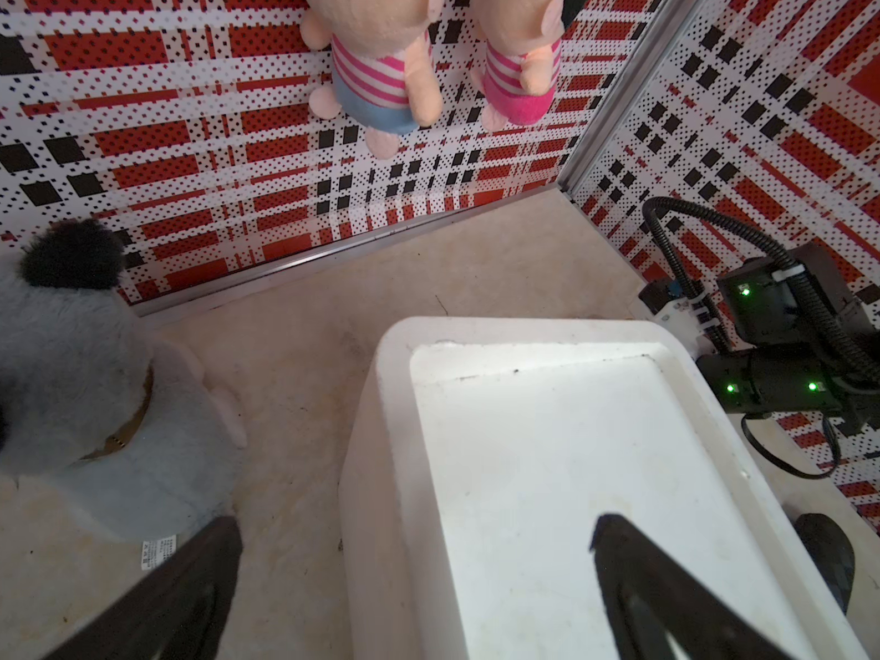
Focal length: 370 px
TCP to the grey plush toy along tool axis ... 90 mm
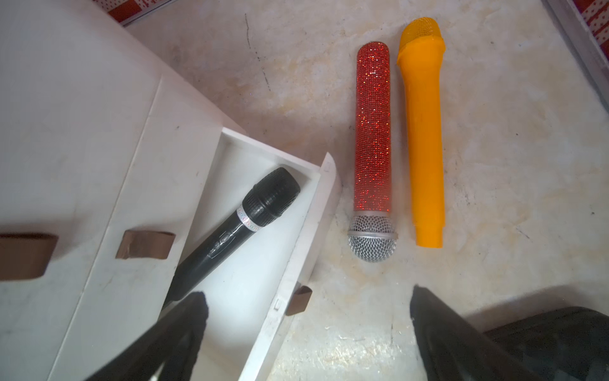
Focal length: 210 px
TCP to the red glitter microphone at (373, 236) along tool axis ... 103 mm
